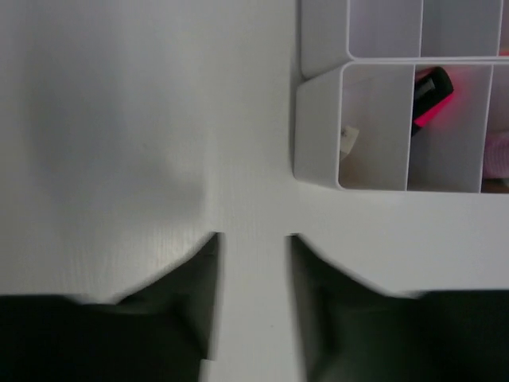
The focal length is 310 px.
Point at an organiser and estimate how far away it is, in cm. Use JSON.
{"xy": [364, 95], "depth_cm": 27.0}
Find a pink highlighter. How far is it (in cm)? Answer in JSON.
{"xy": [433, 89], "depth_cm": 22.5}
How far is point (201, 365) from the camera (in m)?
0.096
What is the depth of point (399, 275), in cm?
36.9
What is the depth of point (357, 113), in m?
0.280
